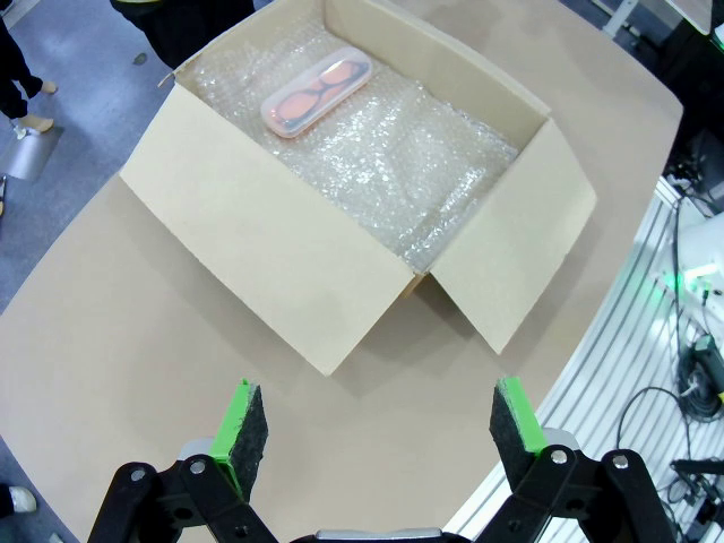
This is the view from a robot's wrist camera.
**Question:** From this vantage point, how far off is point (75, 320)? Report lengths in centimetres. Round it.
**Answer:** 42 centimetres or so.

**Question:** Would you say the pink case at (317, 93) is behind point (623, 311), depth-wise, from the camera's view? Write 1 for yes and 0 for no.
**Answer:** 0

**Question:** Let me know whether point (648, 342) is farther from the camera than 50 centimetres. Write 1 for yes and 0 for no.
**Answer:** 1

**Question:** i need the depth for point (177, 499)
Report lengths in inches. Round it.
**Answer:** That's 3 inches.

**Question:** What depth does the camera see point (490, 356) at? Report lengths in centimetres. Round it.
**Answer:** I'd estimate 45 centimetres.

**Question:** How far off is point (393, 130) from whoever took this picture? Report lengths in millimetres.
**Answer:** Looks like 495 millimetres.

